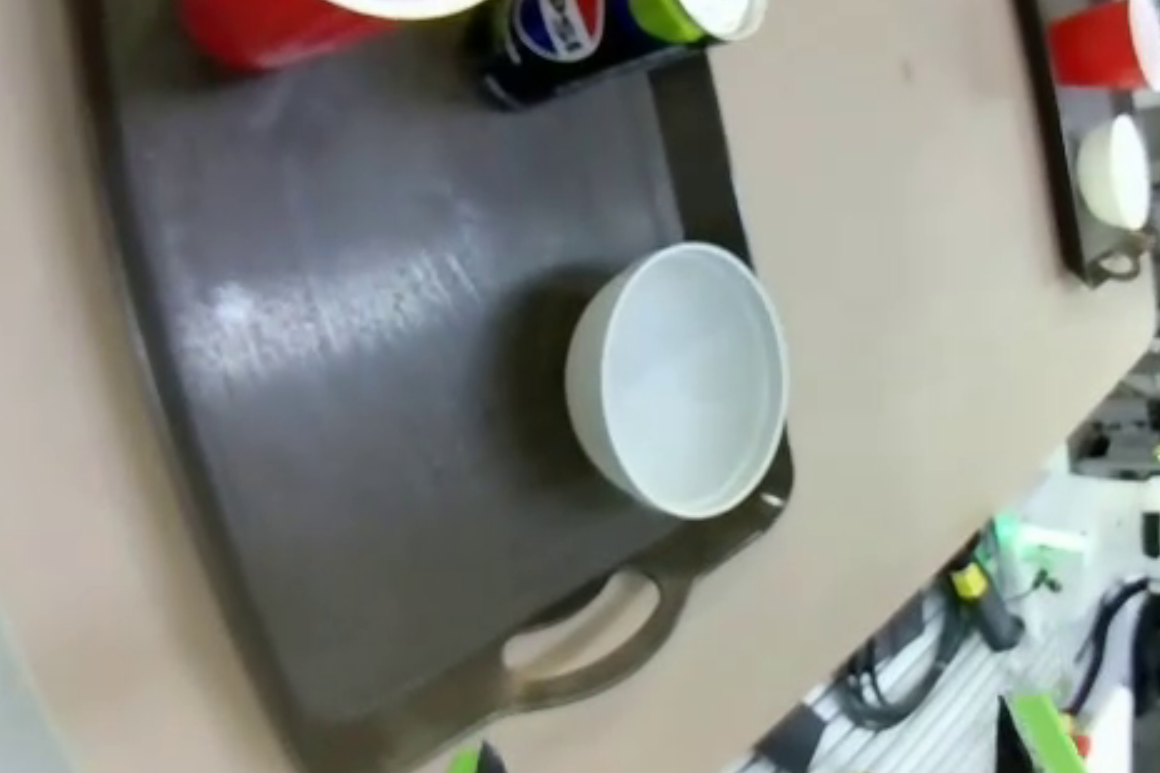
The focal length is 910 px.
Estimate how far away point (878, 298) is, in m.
0.578
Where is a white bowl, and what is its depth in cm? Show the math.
Position in the image: (676, 356)
Endpoints: (676, 246), (676, 514)
Size in pixels = 514 - 246 = 268 px
Physical size ≈ 11.1 cm
Distance from the camera = focal length × physical size / size in pixels = 910 × 11.1 / 268 = 37.7 cm
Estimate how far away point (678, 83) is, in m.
0.419
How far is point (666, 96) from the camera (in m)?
0.421
